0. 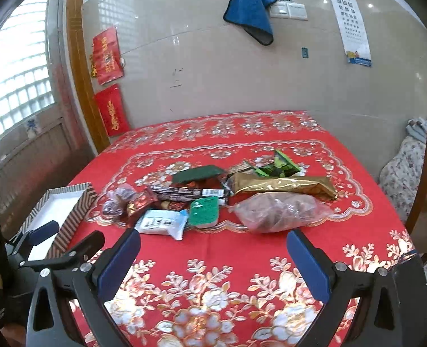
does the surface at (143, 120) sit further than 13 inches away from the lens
Yes.
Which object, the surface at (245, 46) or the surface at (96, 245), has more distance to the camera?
The surface at (245, 46).
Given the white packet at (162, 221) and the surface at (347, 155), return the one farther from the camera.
The surface at (347, 155).
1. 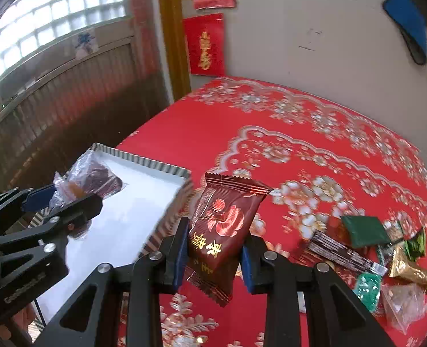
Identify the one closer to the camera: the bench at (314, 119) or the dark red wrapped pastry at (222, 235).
The dark red wrapped pastry.
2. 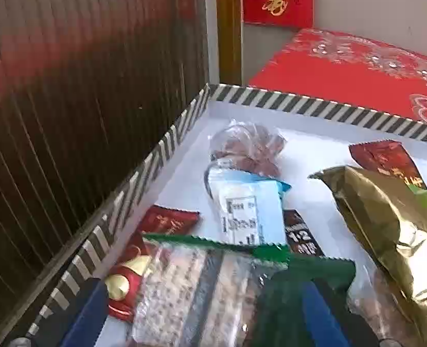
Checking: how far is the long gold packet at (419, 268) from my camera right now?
About 4.2 inches.
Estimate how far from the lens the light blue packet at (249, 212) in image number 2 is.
About 6.5 inches.
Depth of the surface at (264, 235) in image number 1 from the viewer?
About 7.9 inches.
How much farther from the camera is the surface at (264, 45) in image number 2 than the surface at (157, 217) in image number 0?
20.1 inches.
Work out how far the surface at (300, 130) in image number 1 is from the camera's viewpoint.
About 13.5 inches.
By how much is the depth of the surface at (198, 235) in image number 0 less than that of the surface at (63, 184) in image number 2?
7.0 inches.
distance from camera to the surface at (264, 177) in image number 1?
About 10.3 inches.
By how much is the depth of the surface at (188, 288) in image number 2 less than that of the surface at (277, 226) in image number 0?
3.1 inches.
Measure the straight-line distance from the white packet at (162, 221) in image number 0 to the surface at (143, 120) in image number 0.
About 26.6 inches.
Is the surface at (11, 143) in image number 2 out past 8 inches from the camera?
Yes.
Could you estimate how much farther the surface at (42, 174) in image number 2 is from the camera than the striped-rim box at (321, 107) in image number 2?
About 4.3 inches.
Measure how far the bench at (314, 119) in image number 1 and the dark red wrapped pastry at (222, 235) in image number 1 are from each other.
About 16.1 inches.
